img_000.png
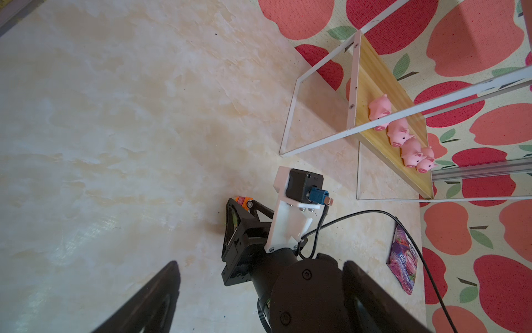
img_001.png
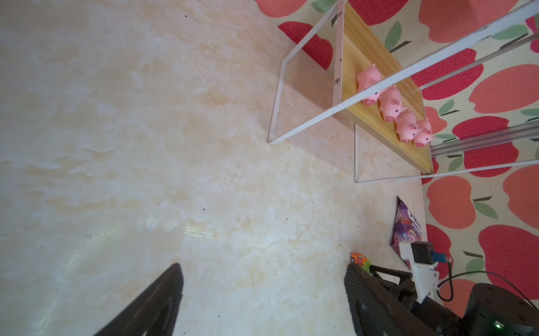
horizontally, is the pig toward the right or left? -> right
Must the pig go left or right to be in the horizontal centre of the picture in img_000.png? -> left
